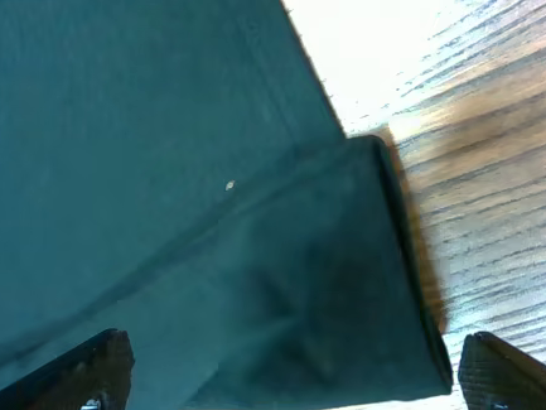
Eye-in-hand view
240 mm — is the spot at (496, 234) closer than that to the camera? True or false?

True.

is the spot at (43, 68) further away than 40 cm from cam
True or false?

False.

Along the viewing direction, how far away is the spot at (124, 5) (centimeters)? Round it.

16 cm.

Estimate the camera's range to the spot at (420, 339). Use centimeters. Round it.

16 cm.

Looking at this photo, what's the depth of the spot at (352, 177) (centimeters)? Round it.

15 cm.

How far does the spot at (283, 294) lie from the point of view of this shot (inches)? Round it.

7 in.

